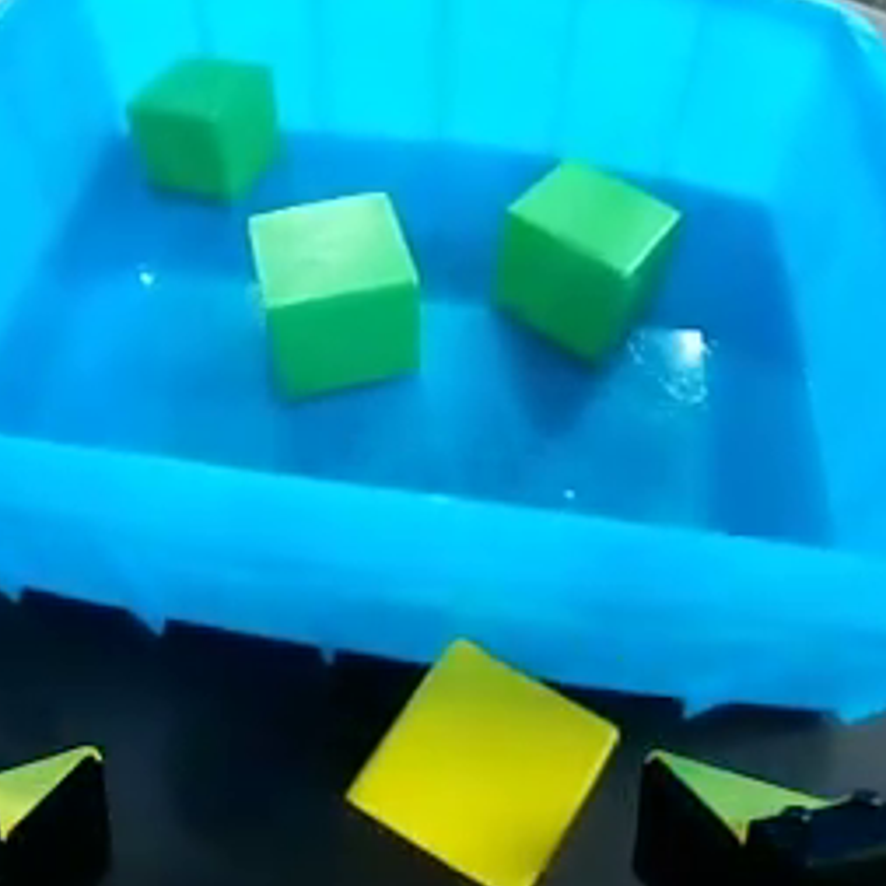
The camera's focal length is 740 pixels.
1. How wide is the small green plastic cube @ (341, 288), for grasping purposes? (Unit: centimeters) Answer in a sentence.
The small green plastic cube @ (341, 288) is approximately 3.0 centimeters in width.
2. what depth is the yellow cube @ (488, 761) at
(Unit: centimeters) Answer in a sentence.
The yellow cube @ (488, 761) is at a depth of 10.0 centimeters.
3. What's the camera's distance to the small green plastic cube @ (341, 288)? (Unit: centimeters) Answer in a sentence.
Seen from the camera, the small green plastic cube @ (341, 288) lies at a depth of 13.5 centimeters.
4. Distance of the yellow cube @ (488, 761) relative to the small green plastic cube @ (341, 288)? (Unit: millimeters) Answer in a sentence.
The segment joining the small green plastic cube @ (341, 288) and the yellow cube @ (488, 761) has a length of 87 millimeters.
